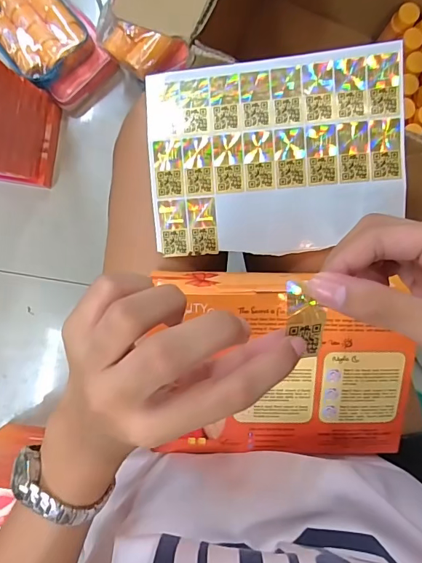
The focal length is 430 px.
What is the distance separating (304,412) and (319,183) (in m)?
0.154

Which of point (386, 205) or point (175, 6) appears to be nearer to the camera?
point (386, 205)

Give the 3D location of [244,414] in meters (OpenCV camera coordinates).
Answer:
(0.023, 0.090, 0.288)

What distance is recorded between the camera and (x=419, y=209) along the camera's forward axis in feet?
1.353

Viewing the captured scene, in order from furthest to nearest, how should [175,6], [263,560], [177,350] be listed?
[175,6], [263,560], [177,350]

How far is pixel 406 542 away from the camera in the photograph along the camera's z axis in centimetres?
24.7

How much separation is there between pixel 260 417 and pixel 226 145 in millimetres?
186

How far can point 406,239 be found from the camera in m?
0.189

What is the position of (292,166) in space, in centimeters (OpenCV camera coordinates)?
(5.5, -7.7, 29.0)

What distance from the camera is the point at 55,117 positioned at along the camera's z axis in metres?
0.708

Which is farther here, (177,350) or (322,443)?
(322,443)

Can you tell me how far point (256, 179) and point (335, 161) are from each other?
0.053m

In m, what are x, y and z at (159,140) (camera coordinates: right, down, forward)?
(-0.036, -0.098, 0.297)

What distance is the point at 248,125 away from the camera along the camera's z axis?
292 mm

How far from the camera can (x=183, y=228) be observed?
0.303 m

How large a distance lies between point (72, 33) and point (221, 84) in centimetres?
49.0

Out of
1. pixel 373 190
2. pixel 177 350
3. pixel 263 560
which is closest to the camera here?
pixel 177 350

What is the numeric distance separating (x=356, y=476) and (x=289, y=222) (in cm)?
16.6

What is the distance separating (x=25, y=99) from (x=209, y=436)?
0.547m

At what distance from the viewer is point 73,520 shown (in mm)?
229

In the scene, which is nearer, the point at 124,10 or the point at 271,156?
the point at 271,156

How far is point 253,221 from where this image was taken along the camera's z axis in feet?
0.971

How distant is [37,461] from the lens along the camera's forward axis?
0.768ft
